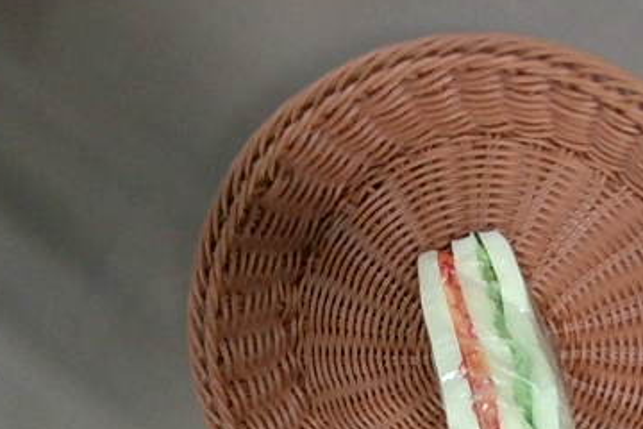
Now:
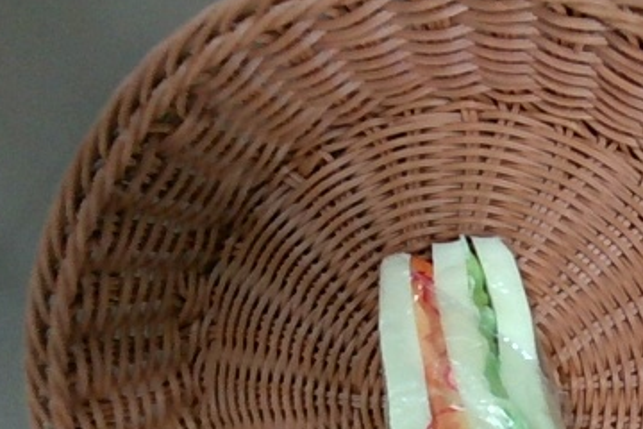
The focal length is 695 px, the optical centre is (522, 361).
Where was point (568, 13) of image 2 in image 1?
[520, 73]
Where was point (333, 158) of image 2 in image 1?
[374, 189]
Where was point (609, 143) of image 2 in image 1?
[568, 151]
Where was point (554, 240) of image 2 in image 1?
[538, 226]
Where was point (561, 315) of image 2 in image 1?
[550, 279]
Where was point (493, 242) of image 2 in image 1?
[494, 234]
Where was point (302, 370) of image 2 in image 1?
[373, 344]
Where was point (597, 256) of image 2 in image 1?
[570, 233]
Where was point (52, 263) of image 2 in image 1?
[201, 290]
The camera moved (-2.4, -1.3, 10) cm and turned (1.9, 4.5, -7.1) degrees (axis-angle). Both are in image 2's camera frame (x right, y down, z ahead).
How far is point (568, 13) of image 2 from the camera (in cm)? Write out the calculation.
Same point in image 1: (520, 73)
Lens distortion: small
Without the rotation = (520, 73) rotated by (-1.9, -4.5, 7.1) degrees = (500, 98)
Shift in y = 98 - 13 = 85 px
Pixels from centre = 98 - 361 = -263 px
Depth = (focal length * move down - pixels from centre * move ahead) / shift = (695 * (-1.3) - (-263) * 10) / 85 = (-903.5 - (-2630)) / 85 = 1726.5 / 85 = 20.3 cm
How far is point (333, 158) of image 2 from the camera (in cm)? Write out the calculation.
Same point in image 1: (374, 189)
Lens distortion: small
Without the rotation = (374, 189) rotated by (-1.9, -4.5, 7.1) degrees = (339, 190)
Shift in y = 190 - 158 = 32 px
Pixels from centre = 190 - 361 = -171 px
Depth = (focal length * move down - pixels from centre * move ahead) / shift = (695 * (-1.3) - (-171) * 10) / 32 = (-903.5 - (-1710)) / 32 = 806.5 / 32 = 25.2 cm
